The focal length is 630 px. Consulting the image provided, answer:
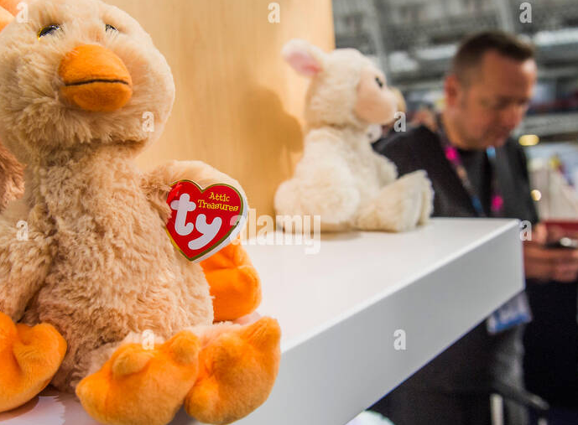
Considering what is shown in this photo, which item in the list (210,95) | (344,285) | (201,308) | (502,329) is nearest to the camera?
(201,308)

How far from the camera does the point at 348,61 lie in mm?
1147

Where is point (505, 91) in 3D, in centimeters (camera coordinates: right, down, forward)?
(57, -31, 171)

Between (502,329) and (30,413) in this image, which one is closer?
(30,413)

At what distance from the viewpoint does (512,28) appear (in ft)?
8.90

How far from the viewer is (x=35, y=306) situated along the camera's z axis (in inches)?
18.9

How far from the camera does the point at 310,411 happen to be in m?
0.59

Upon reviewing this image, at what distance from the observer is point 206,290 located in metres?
0.54

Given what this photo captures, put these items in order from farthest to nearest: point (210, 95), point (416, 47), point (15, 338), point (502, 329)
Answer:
point (416, 47)
point (502, 329)
point (210, 95)
point (15, 338)

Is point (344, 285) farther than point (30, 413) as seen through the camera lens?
Yes

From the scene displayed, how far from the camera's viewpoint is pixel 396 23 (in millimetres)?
2764

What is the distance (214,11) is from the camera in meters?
1.06

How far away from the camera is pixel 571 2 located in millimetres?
2723

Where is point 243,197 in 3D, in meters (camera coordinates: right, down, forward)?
(-0.04, -0.01, 0.50)

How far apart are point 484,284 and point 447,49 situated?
5.93ft

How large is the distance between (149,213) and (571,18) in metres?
2.68

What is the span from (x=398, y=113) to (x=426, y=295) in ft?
1.53

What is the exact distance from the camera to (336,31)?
1655 mm

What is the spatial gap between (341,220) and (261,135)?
221 millimetres

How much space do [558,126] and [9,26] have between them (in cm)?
231

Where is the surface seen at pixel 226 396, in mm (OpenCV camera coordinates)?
(-42, 122, 409)

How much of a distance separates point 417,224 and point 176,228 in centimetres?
72

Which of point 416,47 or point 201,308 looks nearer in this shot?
point 201,308
